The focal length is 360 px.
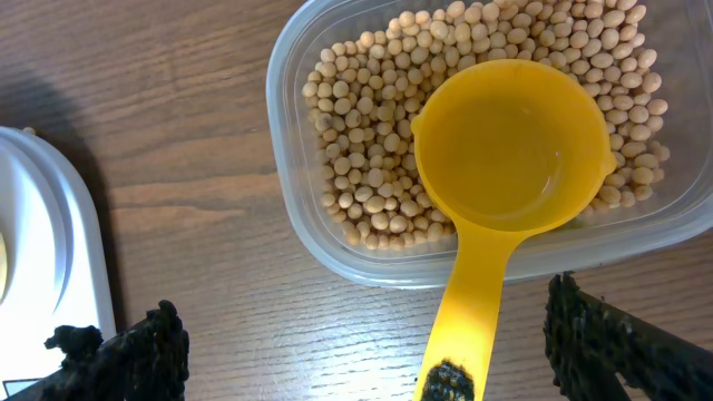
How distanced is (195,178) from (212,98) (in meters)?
0.051

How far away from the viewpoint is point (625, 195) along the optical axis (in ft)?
0.456

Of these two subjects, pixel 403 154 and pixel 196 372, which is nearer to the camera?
pixel 403 154

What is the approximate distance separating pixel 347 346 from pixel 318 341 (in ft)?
0.058

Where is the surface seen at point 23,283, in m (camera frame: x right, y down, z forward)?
(-0.189, 0.049, 0.206)

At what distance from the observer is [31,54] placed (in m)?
0.246

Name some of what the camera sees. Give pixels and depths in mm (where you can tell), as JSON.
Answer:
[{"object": "empty yellow scoop", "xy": [507, 156], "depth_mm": 146}, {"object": "clear tub", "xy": [292, 212]}, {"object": "scale", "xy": [56, 245], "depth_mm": 206}]

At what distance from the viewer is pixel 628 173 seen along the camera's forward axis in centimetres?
14.2

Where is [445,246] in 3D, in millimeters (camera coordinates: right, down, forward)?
(37, 19, 144)

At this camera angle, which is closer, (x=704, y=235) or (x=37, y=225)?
(x=704, y=235)

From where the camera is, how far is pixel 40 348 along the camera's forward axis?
22.1cm

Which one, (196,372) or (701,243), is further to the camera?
(196,372)

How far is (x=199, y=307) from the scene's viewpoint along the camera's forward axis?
0.228 metres

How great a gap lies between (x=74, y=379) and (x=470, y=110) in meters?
0.144

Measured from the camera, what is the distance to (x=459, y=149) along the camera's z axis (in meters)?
0.148

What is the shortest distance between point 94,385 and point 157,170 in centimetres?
18.7

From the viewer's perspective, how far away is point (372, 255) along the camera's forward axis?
14.6cm

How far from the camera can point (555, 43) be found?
147 mm
